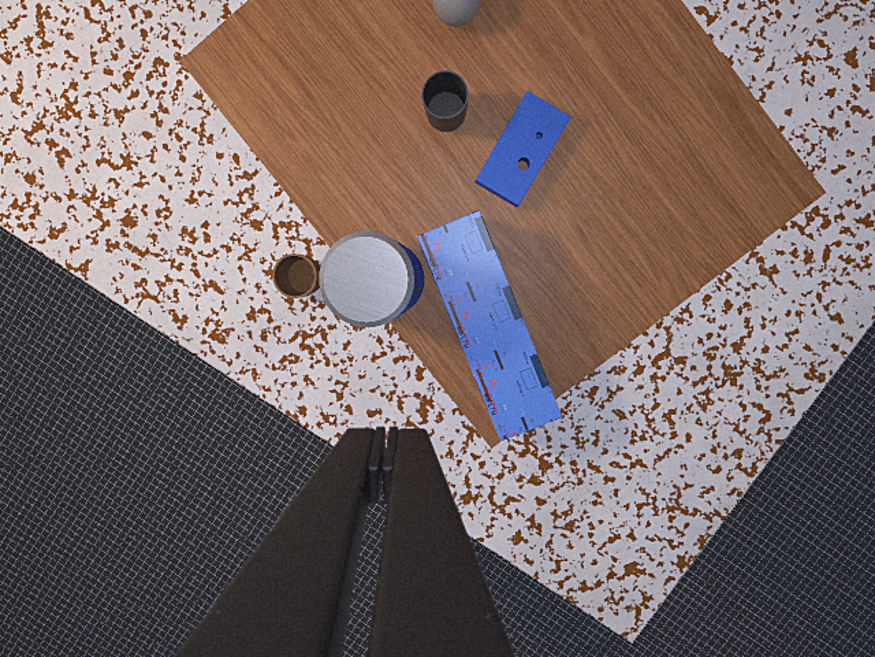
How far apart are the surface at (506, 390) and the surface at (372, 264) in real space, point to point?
about 154 millimeters

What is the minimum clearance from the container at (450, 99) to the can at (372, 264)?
about 102 millimeters

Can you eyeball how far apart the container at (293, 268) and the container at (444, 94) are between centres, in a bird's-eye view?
about 189 millimeters

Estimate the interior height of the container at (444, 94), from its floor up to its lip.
about 45 millimeters

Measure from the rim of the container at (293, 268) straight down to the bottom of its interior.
about 32 millimeters

